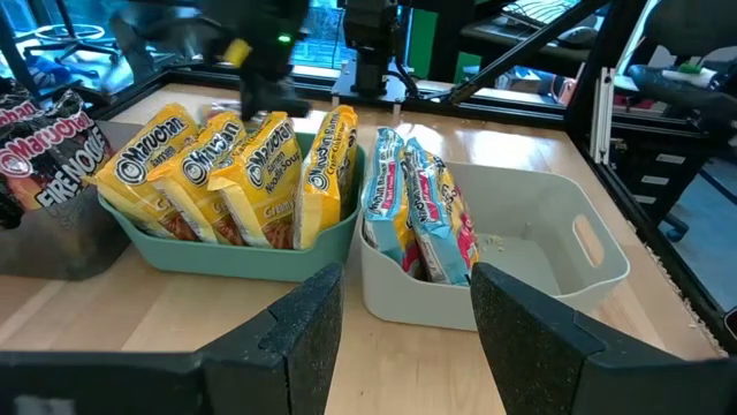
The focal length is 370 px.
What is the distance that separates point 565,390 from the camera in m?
0.062

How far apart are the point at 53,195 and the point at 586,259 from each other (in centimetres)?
43.7

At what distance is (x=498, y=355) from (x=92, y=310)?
326 millimetres

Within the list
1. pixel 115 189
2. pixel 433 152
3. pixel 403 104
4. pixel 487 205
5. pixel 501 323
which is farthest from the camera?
pixel 403 104

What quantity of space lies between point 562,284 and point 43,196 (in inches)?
17.40

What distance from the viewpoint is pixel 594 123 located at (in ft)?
1.901

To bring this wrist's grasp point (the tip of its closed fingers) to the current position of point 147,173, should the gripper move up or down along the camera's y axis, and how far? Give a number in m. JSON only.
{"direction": "up", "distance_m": 0.046}

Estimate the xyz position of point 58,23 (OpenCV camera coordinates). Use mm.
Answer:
(-2777, -1665, 3270)

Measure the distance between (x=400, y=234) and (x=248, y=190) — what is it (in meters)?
0.117

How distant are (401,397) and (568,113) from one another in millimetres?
574

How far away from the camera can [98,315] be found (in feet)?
0.946

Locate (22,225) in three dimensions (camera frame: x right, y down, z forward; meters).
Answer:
(-0.259, 0.010, 0.274)

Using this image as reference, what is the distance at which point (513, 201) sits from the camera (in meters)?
0.378

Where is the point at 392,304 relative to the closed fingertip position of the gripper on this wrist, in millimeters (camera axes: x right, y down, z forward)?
(6, 53, 179)

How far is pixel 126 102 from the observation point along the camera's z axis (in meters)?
0.569

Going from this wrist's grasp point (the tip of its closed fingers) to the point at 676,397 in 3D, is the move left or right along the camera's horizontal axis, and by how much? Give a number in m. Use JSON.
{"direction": "right", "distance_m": 0.024}

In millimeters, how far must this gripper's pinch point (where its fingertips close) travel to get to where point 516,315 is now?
38

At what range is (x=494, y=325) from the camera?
89 mm

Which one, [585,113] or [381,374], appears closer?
[381,374]

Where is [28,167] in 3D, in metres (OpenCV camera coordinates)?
(-0.263, -0.034, 0.282)

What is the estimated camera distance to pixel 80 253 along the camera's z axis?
300 mm

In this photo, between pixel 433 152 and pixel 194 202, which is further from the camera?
pixel 433 152

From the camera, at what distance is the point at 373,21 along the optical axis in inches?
21.98

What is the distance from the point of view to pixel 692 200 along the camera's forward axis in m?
2.054

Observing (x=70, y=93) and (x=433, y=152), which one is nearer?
(x=70, y=93)

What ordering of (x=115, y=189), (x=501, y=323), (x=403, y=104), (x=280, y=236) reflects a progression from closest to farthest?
(x=501, y=323)
(x=115, y=189)
(x=280, y=236)
(x=403, y=104)

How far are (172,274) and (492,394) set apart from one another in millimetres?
280
